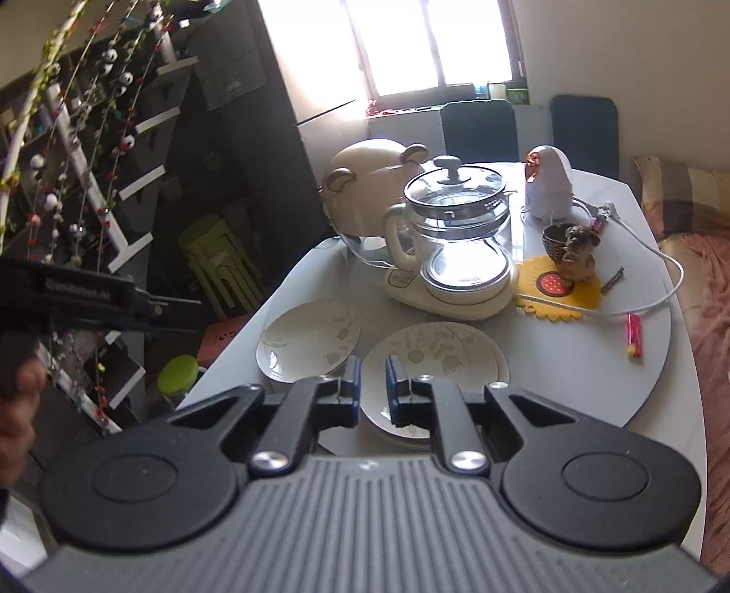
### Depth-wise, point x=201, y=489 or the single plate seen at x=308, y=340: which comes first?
point x=201, y=489

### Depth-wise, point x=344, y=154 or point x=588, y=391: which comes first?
point x=588, y=391

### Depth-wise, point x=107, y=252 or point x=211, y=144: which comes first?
point x=107, y=252

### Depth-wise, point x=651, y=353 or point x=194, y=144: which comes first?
point x=651, y=353

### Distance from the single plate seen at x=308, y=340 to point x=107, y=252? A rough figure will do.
110 centimetres

